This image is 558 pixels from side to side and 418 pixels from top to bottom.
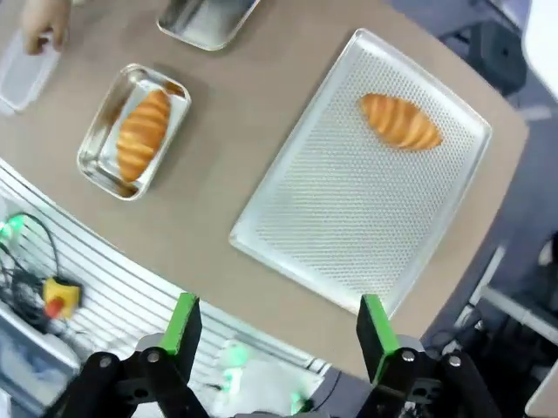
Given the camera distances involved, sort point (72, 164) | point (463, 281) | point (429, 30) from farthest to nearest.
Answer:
point (463, 281) > point (429, 30) > point (72, 164)

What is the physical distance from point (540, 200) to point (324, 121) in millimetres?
1815

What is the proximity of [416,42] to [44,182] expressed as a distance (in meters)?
0.710

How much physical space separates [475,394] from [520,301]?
6.993 ft

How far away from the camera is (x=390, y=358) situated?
8.9cm

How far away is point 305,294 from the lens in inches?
19.89

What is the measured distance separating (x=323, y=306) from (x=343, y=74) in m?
0.380

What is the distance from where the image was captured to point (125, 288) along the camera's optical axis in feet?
2.072

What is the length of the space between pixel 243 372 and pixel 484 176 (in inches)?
24.67

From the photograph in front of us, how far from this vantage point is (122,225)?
1.563ft

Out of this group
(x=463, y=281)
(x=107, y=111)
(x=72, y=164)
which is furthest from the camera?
(x=463, y=281)

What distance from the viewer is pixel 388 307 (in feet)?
1.679

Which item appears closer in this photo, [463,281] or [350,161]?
[350,161]

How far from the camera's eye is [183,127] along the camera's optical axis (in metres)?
0.462

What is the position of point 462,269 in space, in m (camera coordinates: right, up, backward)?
(0.339, -0.102, -0.515)

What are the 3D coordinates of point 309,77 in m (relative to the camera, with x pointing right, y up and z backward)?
(0.045, 0.214, -0.462)

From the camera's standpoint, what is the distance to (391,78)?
466mm

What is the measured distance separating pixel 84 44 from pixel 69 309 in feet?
1.816

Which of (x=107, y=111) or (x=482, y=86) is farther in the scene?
(x=482, y=86)

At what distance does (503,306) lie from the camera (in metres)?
1.263

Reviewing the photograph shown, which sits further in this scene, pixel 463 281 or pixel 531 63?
pixel 463 281

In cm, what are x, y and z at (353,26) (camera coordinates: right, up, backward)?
(12.2, 31.4, -45.2)

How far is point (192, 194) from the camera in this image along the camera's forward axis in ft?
1.563
